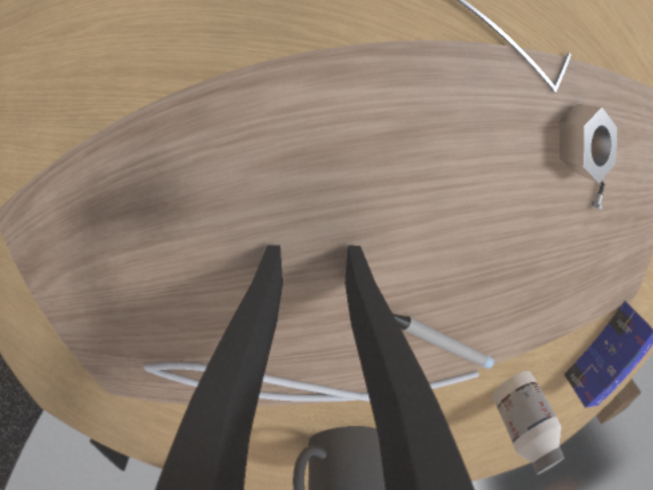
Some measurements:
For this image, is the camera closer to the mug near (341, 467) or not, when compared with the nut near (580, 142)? No
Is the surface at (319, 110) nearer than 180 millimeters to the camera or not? Yes
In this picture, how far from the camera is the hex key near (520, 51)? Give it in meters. ~0.090 meters
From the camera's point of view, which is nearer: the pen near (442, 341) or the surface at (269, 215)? The surface at (269, 215)
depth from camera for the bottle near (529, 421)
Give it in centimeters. ~16.7 centimeters
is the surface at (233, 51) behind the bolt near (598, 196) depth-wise No
